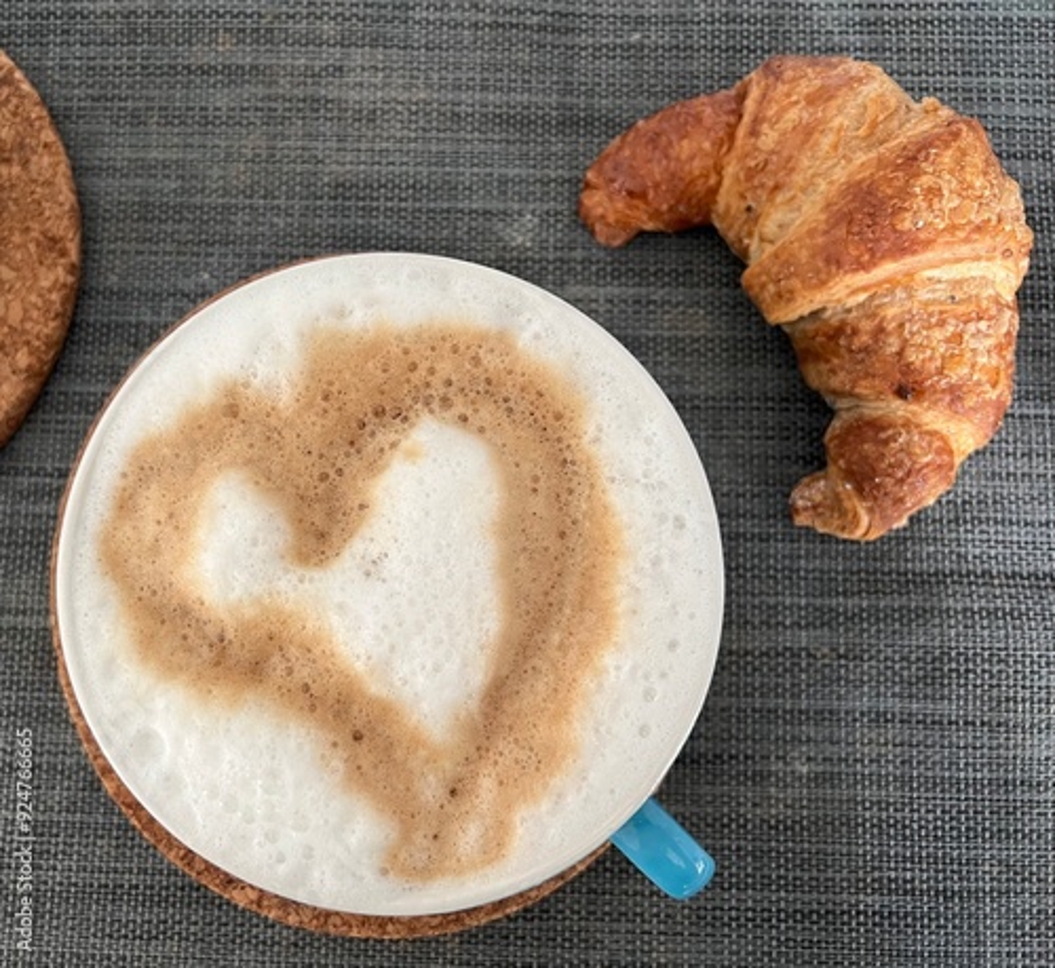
lens-to-white ceramic cup at [307, 804] distance: 254 millimetres
distance from camera to the cappuccino cup at [389, 595]: 256 millimetres
measured distance the round cork coaster at [271, 899] to the cup rim at [239, 884]: 6 millimetres
measured depth of pixel [887, 604]: 293 millimetres
depth of the round cork coaster at [271, 899]: 273 millimetres
camera range to the croissant at [849, 260]: 266 millimetres
the cup rim at [239, 884] z-depth: 274 millimetres
